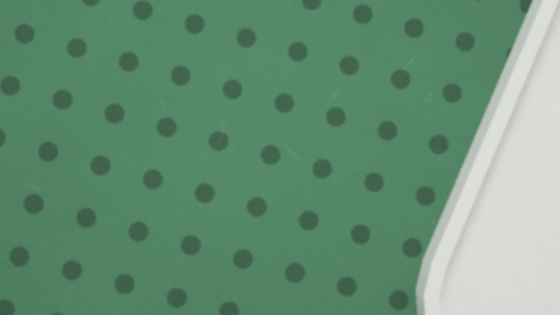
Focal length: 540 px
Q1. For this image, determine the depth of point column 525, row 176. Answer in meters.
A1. 0.211 m.

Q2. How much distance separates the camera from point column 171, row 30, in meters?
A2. 0.214 m.

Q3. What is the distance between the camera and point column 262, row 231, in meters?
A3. 0.210 m.

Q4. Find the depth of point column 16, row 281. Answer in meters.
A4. 0.207 m.

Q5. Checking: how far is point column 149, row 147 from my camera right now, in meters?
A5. 0.212 m.

